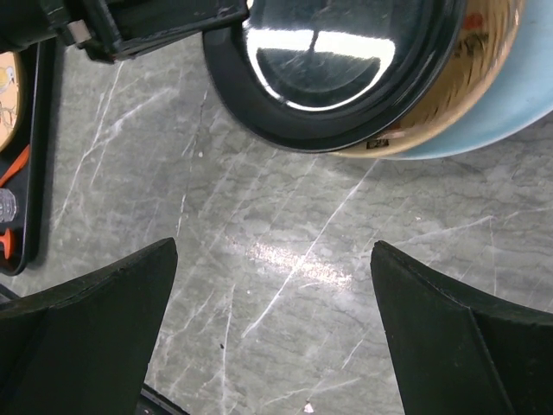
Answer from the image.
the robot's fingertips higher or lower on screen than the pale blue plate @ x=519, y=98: lower
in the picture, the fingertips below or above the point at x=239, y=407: above
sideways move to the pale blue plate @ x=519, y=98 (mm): 130 to the right
